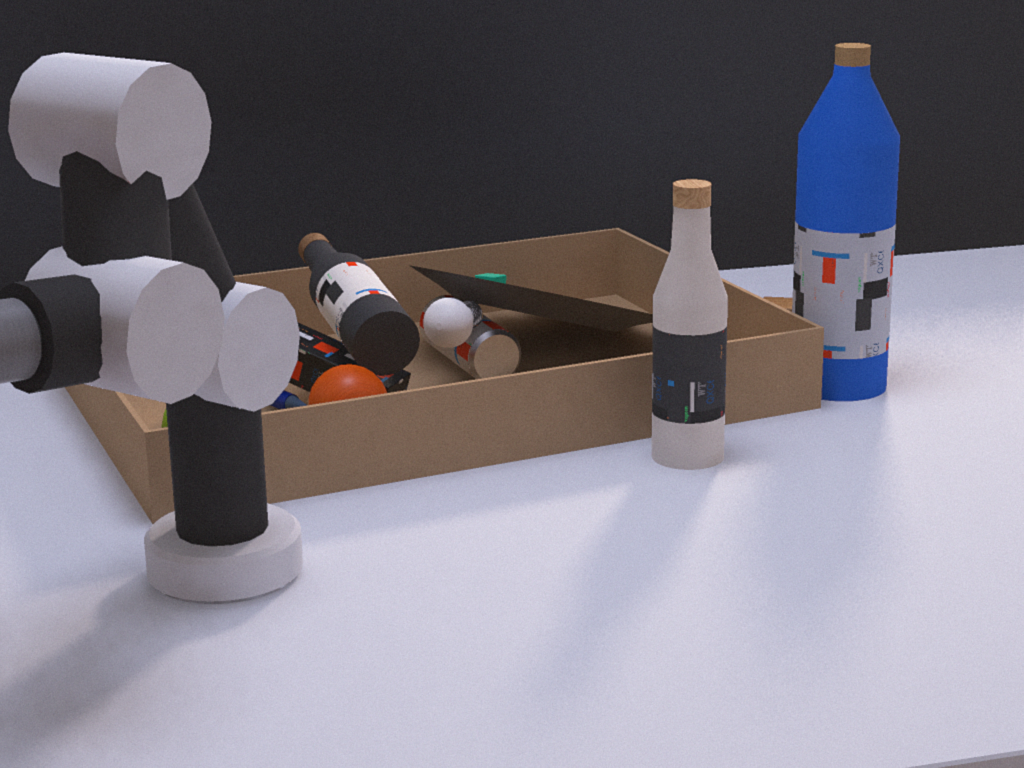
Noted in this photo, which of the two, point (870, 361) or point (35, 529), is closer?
point (35, 529)

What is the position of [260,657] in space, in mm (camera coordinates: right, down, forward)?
(-164, 178, 1198)

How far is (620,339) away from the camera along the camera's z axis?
182.3 centimetres

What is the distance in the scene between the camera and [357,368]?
1540 millimetres

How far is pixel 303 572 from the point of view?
1.322m

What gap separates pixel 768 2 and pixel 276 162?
614mm

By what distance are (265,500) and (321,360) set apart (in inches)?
12.53

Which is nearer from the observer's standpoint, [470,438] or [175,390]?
[175,390]

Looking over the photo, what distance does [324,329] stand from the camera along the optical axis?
1.850 m

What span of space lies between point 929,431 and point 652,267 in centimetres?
41.1

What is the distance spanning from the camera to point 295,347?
4.183 ft

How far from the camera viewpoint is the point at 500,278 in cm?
180.7

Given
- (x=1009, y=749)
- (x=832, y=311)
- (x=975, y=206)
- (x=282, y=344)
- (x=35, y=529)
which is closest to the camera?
(x=1009, y=749)

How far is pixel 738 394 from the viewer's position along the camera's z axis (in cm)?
159.3

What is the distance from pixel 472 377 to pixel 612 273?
0.306 meters

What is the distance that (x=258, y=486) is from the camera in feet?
4.226

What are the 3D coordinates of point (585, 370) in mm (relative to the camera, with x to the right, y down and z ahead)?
(61, -11, 1524)

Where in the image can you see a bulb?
(451, 321)
